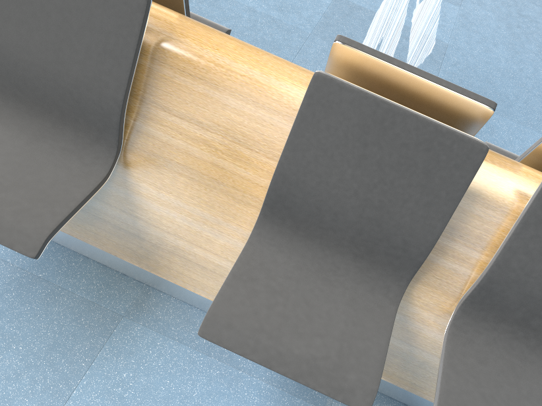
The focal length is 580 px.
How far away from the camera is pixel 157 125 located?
176cm

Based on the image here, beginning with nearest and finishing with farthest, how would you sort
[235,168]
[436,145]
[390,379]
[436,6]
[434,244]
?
[436,145], [434,244], [235,168], [390,379], [436,6]

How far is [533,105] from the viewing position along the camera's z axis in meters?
3.27

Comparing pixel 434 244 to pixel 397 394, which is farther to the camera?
pixel 397 394

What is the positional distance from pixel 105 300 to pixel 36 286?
0.73ft

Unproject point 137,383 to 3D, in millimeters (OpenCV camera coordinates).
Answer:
(-409, 553, 1802)

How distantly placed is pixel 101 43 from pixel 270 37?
5.31ft

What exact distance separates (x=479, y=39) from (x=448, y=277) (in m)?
2.40

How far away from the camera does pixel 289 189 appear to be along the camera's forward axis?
1655 millimetres

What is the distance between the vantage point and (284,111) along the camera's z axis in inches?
64.4

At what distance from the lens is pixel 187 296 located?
6.56 feet

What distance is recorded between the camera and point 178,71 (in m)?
1.67

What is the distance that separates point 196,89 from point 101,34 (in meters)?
0.29

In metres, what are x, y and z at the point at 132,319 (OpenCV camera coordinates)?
(-0.45, 0.38, 1.93)

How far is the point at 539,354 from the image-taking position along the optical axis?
5.54 ft

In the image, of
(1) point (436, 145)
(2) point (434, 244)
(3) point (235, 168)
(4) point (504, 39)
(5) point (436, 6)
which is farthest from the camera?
(4) point (504, 39)

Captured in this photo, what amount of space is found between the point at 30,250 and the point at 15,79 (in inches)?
21.1

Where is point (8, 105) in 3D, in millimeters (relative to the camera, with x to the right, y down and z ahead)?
(-804, -298, 1827)

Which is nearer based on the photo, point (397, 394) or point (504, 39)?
point (397, 394)

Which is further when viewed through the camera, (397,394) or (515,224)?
(397,394)

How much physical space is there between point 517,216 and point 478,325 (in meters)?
0.35

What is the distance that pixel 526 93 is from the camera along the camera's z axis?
334 centimetres

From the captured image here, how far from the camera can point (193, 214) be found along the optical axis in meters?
1.86
